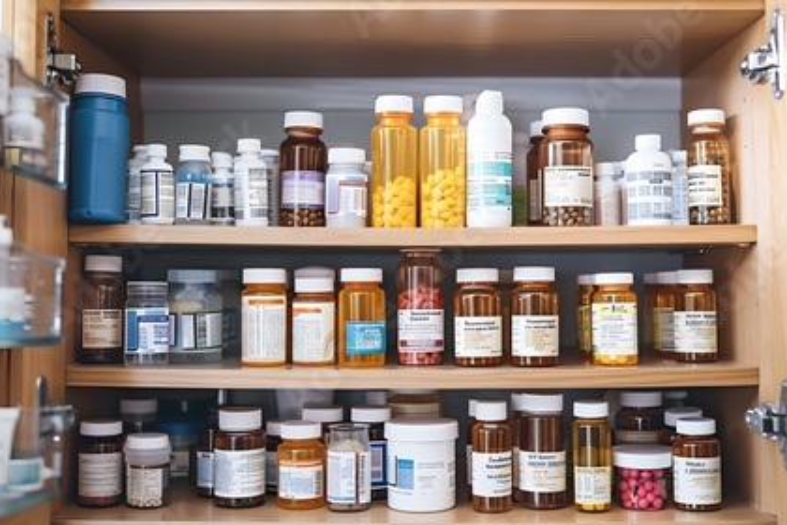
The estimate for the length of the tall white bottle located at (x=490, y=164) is 0.5 feet.
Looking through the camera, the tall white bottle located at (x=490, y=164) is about 4.8 feet away.
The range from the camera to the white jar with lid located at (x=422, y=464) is 4.8 feet.
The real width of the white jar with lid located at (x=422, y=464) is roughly 0.2 feet.
